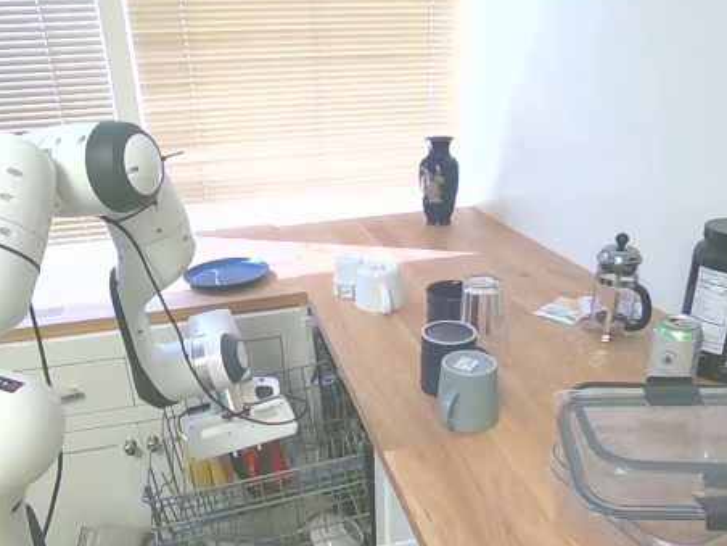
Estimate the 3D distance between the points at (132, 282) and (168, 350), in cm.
15.9
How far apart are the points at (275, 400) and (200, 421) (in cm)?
13.9
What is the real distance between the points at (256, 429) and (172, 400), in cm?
18.0
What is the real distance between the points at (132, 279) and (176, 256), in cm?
7.3
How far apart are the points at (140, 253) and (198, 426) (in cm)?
38.6
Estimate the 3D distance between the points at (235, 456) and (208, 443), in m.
0.055
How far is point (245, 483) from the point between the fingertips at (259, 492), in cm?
3.5
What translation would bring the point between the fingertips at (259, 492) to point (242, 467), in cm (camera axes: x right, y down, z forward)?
-3.0, -4.9, -1.9
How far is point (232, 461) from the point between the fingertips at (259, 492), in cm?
8.0
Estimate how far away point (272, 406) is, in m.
1.130
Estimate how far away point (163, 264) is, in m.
0.866
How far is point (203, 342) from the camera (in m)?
1.004
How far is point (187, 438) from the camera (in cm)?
111.8
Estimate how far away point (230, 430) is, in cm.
112.4
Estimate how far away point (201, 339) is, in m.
1.011
